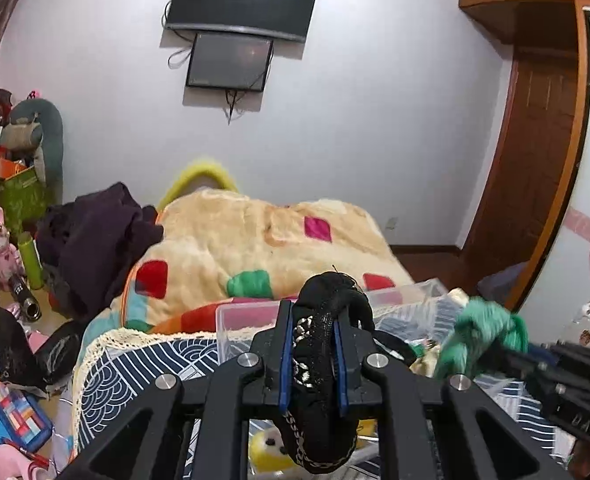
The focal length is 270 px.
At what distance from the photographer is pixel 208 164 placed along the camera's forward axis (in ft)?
4.571

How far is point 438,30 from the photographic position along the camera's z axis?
1.262 meters

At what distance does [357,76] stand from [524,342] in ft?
5.291

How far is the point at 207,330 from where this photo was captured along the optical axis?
0.387 metres

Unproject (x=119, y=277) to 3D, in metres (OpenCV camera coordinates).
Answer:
(-0.406, 0.084, 0.527)

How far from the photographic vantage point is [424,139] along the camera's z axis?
165.1 cm

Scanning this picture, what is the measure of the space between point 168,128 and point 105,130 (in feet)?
1.260

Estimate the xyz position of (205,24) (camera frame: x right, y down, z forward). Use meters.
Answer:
(-0.466, -1.050, 0.968)

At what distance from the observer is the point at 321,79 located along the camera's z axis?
4.335 ft

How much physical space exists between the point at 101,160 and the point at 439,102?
2.196 metres

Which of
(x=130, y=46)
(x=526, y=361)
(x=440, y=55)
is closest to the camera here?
(x=526, y=361)

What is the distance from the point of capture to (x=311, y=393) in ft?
0.244

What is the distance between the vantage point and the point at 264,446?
0.163m

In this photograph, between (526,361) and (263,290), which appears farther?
(263,290)

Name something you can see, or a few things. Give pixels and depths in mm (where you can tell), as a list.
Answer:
- striped cloth (138, 379): 230 mm
- black padded band (323, 379)
- clear plastic box (244, 321)

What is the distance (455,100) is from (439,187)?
0.713 meters

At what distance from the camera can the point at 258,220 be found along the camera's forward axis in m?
0.740

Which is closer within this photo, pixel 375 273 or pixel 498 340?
pixel 498 340
